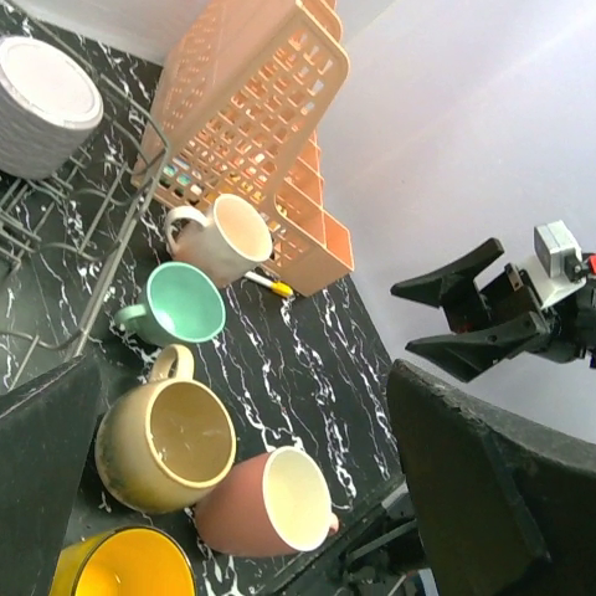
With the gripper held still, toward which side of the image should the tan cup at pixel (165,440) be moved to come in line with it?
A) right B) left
A)
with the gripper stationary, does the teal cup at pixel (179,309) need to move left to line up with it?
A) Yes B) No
B)
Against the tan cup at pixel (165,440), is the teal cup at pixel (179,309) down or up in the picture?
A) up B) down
A)
